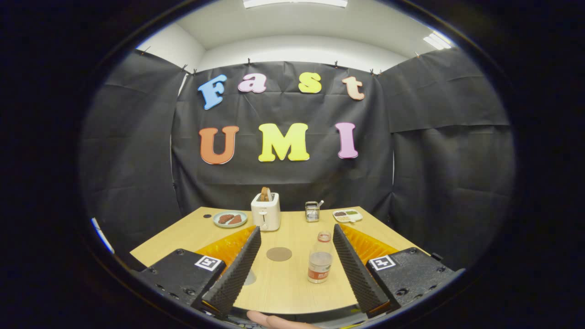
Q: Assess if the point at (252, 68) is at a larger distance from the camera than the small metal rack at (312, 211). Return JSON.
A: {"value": true}
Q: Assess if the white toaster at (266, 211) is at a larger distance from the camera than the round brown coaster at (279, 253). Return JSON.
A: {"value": true}
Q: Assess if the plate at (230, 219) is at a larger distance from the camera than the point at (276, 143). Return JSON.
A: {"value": false}
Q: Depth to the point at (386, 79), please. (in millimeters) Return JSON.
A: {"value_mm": 960}
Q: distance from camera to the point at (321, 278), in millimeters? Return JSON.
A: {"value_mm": 296}
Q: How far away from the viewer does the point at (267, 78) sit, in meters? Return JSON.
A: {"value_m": 1.003}
